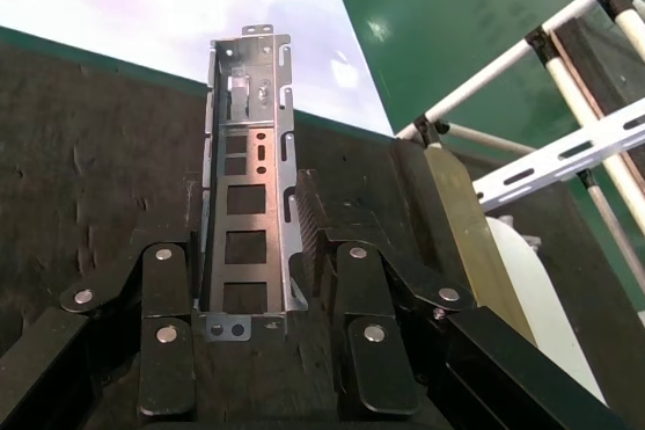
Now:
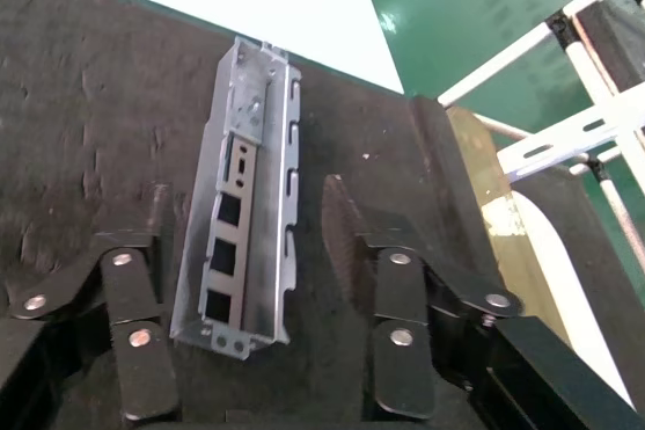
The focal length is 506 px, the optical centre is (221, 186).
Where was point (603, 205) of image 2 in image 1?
[592, 211]
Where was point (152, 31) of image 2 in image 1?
[139, 100]
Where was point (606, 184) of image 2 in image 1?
[593, 190]
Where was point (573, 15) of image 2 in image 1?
[552, 32]
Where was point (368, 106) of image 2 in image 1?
[349, 153]
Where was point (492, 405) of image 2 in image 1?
on the gripper
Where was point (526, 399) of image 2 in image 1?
on the gripper
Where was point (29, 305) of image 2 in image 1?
on the gripper
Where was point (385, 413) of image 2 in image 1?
on the gripper
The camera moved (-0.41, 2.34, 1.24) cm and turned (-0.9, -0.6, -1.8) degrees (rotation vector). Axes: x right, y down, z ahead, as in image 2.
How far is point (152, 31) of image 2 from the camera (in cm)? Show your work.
Match in image 1: (139, 100)
Lens distortion: small
With the camera's turn undone = (139, 100) rotated by (0.9, 0.6, 1.8) degrees = (147, 89)
Shift in y = 89 - 31 = 58 px
Pixels from centre = 89 - 186 = -97 px
Depth = (focal length * move down - pixels from centre * move ahead) / shift = (506 * 2.34 - (-97) * 1.24) / 58 = (1184.04 - (-120.28)) / 58 = 1304.32 / 58 = 22.5 cm
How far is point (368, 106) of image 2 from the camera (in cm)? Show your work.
Match in image 1: (349, 153)
Lens distortion: small
With the camera's turn undone = (349, 153) rotated by (0.9, 0.6, 1.8) degrees = (356, 149)
Shift in y = 149 - 106 = 43 px
Pixels from centre = 149 - 186 = -37 px
Depth = (focal length * move down - pixels from centre * move ahead) / shift = (506 * 2.34 - (-37) * 1.24) / 43 = (1184.04 - (-45.88)) / 43 = 1229.92 / 43 = 28.6 cm
